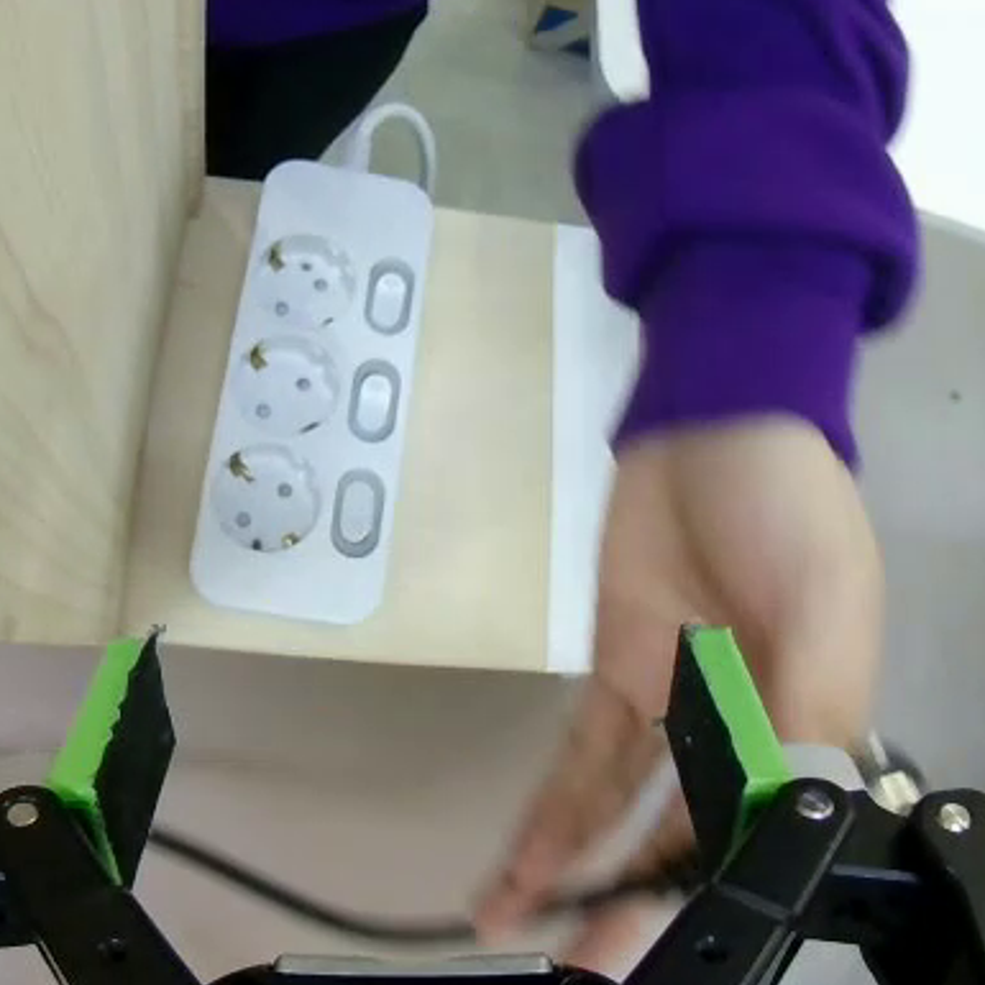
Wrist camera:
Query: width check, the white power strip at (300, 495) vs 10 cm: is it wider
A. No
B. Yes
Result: A
